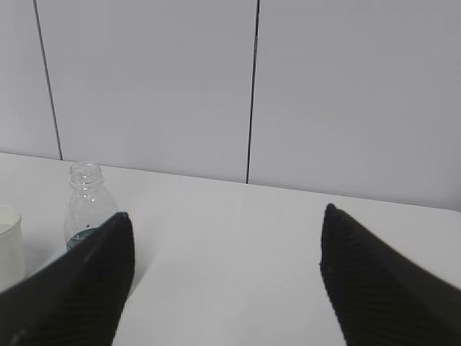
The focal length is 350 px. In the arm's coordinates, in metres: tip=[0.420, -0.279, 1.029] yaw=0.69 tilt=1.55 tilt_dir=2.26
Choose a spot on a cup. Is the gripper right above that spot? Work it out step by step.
Cup: at (11, 249)
Spot straight below the gripper: below the image
Offset right in the image ≈ -0.244 m
Offset up in the image ≈ 0.244 m
Image right, in the arm's axes = (cos(yaw), sin(yaw)) = (cos(0.69), sin(0.69)) = (0.771, 0.637)
Image up, in the arm's axes = (-sin(yaw), cos(yaw)) = (-0.637, 0.771)
Move = offset right * image right + offset up * image up = -0.244 * (0.771, 0.637) + 0.244 * (-0.637, 0.771) = (-0.344, 0.033) m
New position = tip + move = (0.420, -0.279) + (-0.344, 0.033) = (0.076, -0.246) m
Distance to move = sqrt((-0.344)^2 + 0.033^2) = 0.346 m
Lined up (within 0.02 m)? 0.346 >= 0.02, so no
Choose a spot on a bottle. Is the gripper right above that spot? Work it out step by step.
Bottle: at (91, 205)
Spot straight below the gripper: below the image
Offset right in the image ≈ -0.133 m
Offset up in the image ≈ 0.219 m
Image right, in the arm's axes = (cos(yaw), sin(yaw)) = (cos(0.69), sin(0.69)) = (0.771, 0.637)
Image up, in the arm's axes = (-sin(yaw), cos(yaw)) = (-0.637, 0.771)
Move = offset right * image right + offset up * image up = -0.133 * (0.771, 0.637) + 0.219 * (-0.637, 0.771) = (-0.242, 0.084) m
New position = tip + move = (0.420, -0.279) + (-0.242, 0.084) = (0.178, -0.195) m
Distance to move = sqrt((-0.242)^2 + 0.084^2) = 0.256 m
Lined up (within 0.02 m)? 0.256 >= 0.02, so no
